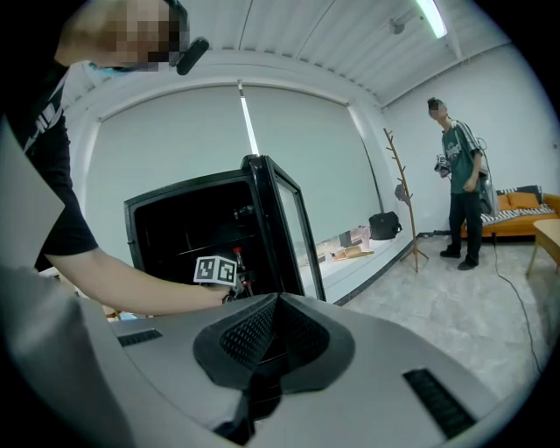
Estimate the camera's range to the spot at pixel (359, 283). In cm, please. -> 114.7
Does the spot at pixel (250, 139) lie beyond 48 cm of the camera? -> Yep.
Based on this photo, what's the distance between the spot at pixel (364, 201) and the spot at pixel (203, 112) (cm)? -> 207.3
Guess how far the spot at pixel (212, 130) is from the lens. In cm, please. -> 94.9
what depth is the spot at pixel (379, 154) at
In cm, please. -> 152.3
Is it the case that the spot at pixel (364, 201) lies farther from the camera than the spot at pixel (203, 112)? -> Yep.
